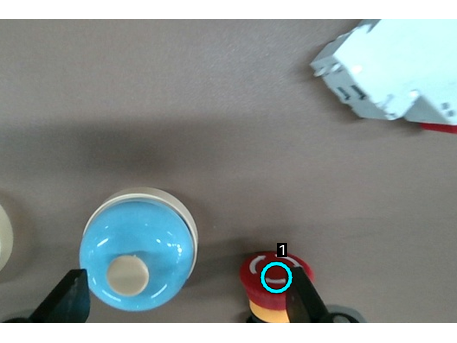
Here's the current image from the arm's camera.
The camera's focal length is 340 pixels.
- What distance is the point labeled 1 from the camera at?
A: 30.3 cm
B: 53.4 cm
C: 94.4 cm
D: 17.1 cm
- D
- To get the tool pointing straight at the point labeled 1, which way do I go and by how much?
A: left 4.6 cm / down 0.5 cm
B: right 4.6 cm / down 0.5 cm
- B
